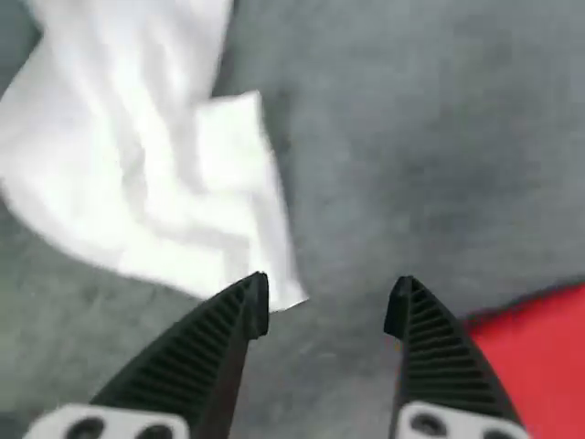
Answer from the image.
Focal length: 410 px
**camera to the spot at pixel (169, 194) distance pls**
The spot at pixel (169, 194) sits about 25.2 cm away.

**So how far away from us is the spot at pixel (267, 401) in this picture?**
Depth: 29.3 cm.

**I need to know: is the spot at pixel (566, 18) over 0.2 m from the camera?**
Yes.

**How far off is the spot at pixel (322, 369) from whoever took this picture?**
Roughly 29.4 cm.

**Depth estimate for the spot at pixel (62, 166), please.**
Somewhere near 24.1 cm.

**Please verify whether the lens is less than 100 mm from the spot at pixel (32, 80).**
No.

